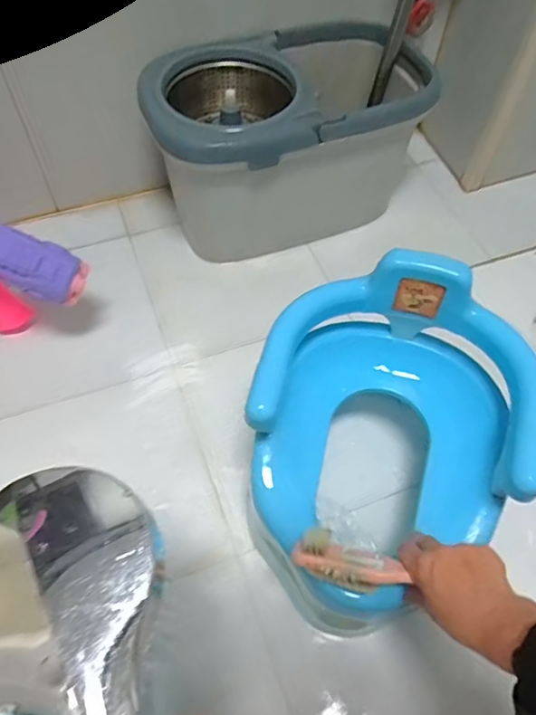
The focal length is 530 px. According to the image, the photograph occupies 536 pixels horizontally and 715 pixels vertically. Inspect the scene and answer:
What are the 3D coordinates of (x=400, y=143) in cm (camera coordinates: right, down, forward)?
(21.6, -34.9, 86.5)

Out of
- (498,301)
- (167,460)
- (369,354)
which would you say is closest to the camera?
(369,354)

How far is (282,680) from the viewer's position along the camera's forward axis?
0.60m

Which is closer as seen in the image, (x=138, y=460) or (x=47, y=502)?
(x=47, y=502)

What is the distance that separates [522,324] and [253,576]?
0.72 metres

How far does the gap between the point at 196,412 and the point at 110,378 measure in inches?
5.79

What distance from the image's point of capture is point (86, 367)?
81.1 cm

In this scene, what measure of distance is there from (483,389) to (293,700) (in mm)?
409

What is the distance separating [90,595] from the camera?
0.935 feet

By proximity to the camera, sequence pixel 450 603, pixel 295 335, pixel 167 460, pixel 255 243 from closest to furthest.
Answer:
pixel 450 603 → pixel 295 335 → pixel 167 460 → pixel 255 243

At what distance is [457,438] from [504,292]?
0.54m

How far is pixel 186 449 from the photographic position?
74.8 centimetres

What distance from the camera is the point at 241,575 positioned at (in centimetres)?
65.3

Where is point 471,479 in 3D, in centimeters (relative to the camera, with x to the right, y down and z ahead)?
(22.0, 13.2, 57.6)

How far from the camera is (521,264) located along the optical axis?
988 millimetres

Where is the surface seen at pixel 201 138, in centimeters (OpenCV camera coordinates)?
(-8.9, -29.3, 71.2)

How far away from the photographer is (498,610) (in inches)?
16.58

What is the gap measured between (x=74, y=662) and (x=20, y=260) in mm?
521

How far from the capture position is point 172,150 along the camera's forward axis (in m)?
0.71

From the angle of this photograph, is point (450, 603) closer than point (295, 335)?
Yes

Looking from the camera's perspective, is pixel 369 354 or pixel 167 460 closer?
pixel 369 354

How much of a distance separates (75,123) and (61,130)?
0.094ft

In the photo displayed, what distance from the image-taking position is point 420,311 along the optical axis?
1.981 feet
